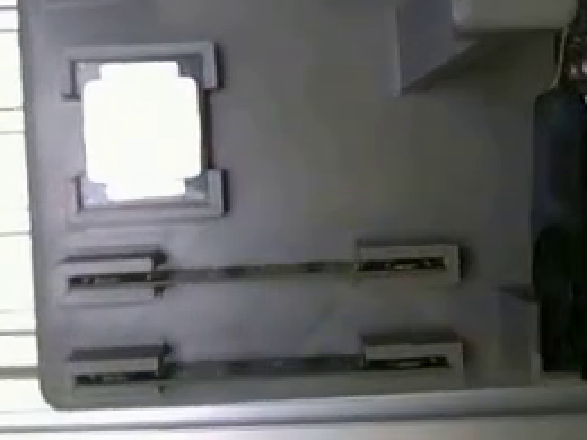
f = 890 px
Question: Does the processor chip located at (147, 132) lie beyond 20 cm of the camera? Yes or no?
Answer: Yes.

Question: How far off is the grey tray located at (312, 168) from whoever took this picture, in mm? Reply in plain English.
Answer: From the lens, the grey tray located at (312, 168) is about 340 mm away.

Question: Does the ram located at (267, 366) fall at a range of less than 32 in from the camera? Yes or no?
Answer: Yes.

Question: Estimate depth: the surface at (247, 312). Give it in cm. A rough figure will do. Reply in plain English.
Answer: The camera is separated from the surface at (247, 312) by 34 cm.

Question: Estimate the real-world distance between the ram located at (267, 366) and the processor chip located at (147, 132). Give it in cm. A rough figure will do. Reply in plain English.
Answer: A straight line from the ram located at (267, 366) to the processor chip located at (147, 132) would be 10 cm long.

